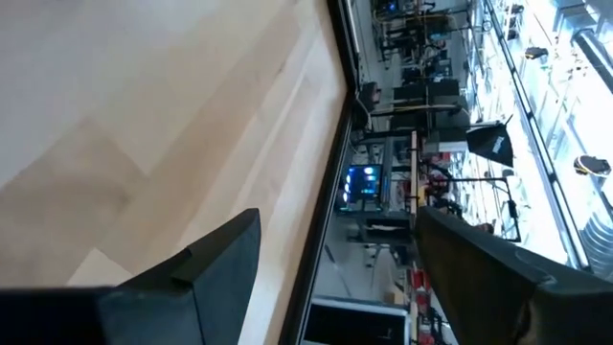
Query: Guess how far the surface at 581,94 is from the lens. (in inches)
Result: I'd estimate 136.7 in.
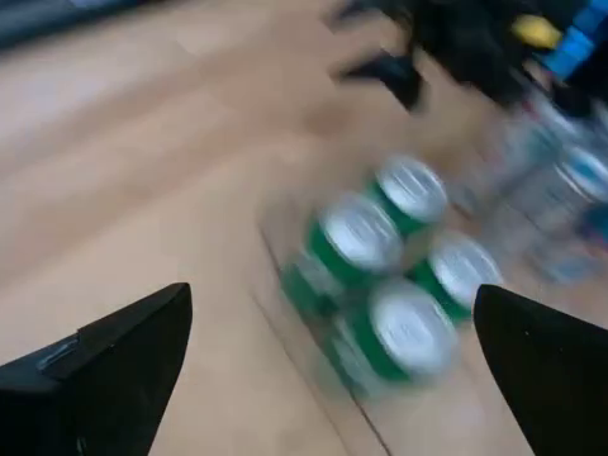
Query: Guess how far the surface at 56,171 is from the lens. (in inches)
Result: I'd estimate 14.5 in.
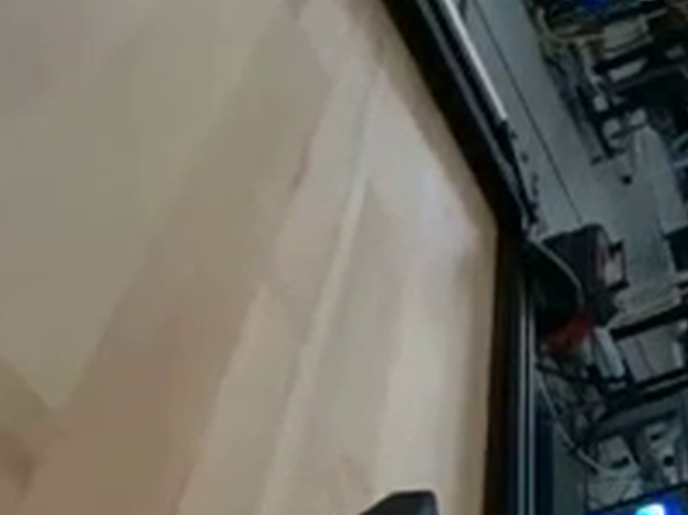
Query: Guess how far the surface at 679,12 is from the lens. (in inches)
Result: I'd estimate 184.4 in.
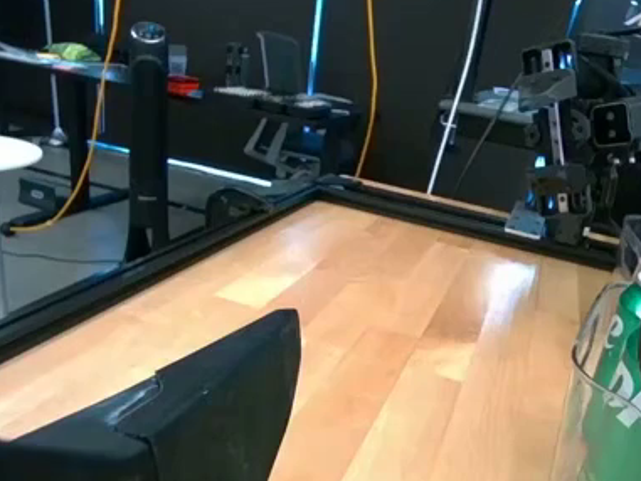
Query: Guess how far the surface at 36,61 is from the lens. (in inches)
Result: I'd estimate 102.7 in.
